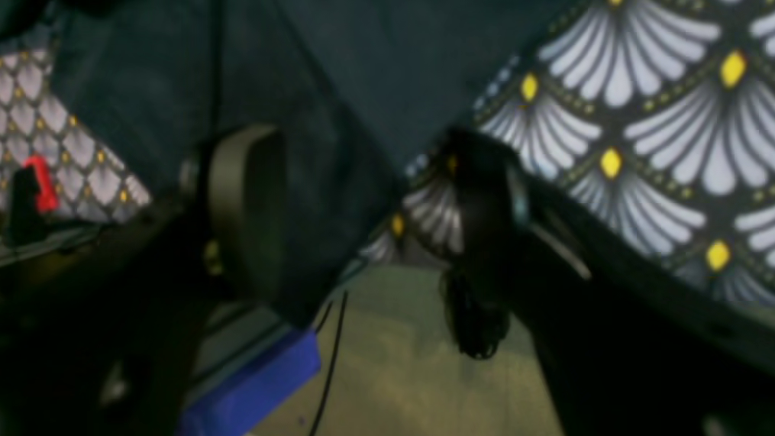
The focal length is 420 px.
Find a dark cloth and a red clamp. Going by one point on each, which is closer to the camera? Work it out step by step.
Dark cloth: pixel (386, 0), depth ≈ 11.7 cm
Red clamp: pixel (47, 201), depth ≈ 24.4 cm
Compare the depths: 11.7 < 24.4
Answer: dark cloth
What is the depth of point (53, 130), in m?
0.229
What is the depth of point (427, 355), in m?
1.018
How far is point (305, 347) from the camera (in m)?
0.364
